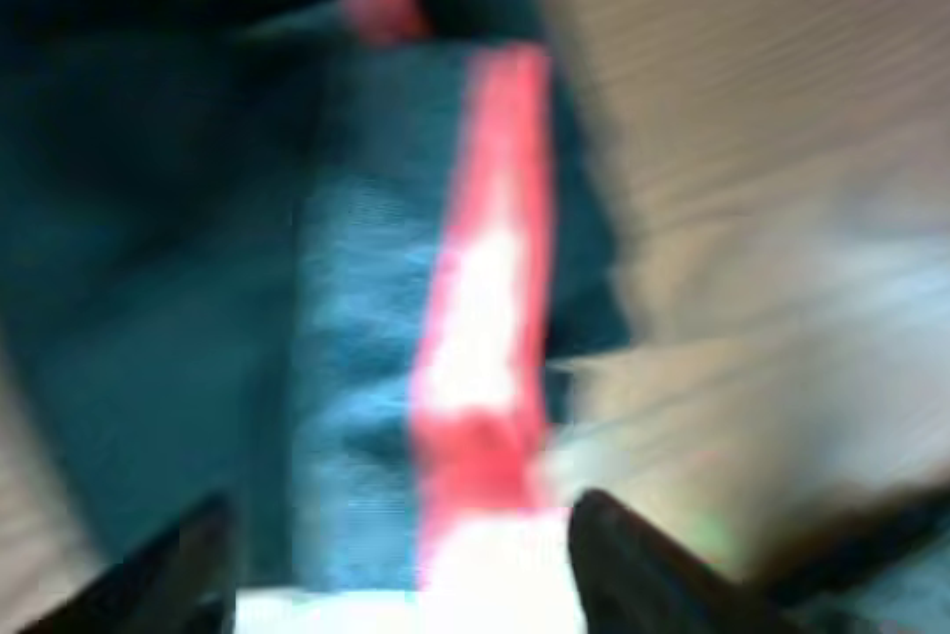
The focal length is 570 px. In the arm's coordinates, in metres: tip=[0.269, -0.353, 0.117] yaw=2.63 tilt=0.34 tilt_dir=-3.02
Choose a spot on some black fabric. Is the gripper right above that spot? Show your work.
Black fabric: at (141, 141)
Spot straight below the gripper: (313, 324)
Offset right in the image ≈ -0.052 m
Offset up in the image ≈ 0.064 m
Image right, in the arm's axes = (cos(yaw), sin(yaw)) = (cos(2.63), sin(2.63)) = (-0.872, 0.490)
Image up, in the arm's axes = (-sin(yaw), cos(yaw)) = (-0.490, -0.872)
Move = offset right × image right + offset up × image up = -0.052 × (-0.872, 0.490) + 0.064 × (-0.490, -0.872) = (0.014, -0.081) m
Goal = tip + move = (0.269, -0.353) + (0.014, -0.081) = (0.283, -0.434) m
Distance to move = √(0.014² + (-0.081)²) = 0.082 m
Lined up (within 0.02 m)? 0.082 ≥ 0.02, so no
